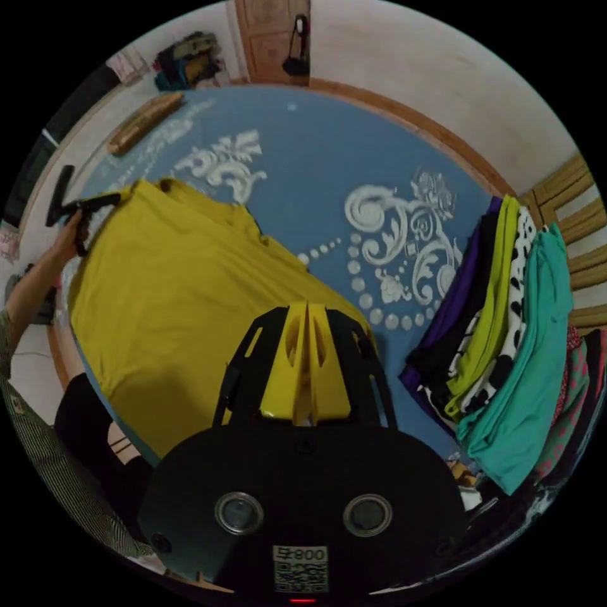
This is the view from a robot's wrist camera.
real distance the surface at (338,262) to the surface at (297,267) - 6.9 centimeters
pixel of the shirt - (164,297)
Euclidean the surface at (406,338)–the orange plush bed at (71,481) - not in view
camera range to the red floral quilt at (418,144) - not visible
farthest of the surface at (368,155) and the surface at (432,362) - the surface at (368,155)
